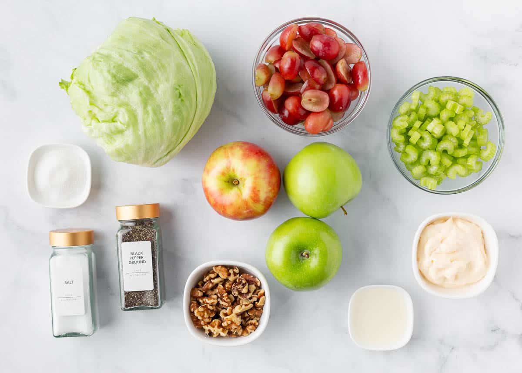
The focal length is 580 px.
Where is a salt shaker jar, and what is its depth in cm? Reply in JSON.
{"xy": [73, 282], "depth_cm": 59.0}
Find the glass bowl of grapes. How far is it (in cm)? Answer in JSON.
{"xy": [311, 77], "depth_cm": 54.1}
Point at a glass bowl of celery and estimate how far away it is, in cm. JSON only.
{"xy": [446, 135], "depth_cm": 56.9}
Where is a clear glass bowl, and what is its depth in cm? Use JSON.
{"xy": [354, 103], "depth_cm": 58.8}
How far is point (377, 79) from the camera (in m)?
0.608
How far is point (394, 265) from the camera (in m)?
0.617
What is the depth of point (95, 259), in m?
0.621
